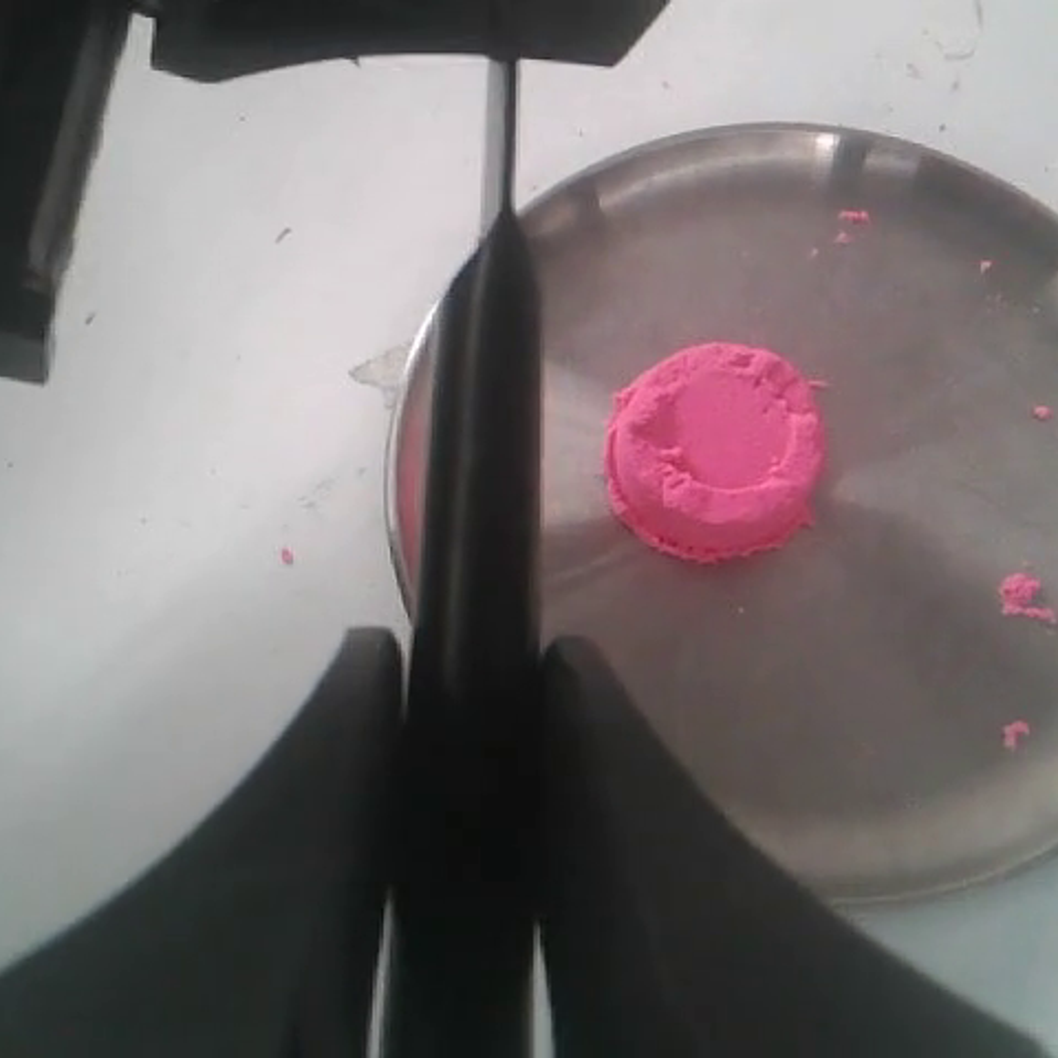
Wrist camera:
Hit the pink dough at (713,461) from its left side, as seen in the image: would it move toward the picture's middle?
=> no
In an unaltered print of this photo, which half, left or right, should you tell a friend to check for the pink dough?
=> right
